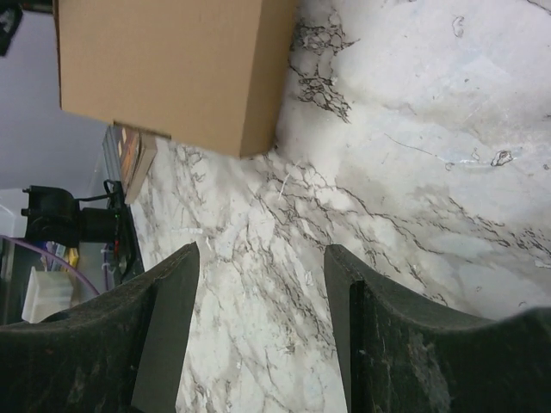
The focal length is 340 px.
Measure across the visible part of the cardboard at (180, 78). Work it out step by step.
Actual size ≈ 19.1 cm
Opposite edges: (59, 78), (284, 78)
Size in the image = 284 - 59 = 225 px
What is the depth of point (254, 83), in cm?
24.0
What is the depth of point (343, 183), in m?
0.235
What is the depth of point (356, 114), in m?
0.232
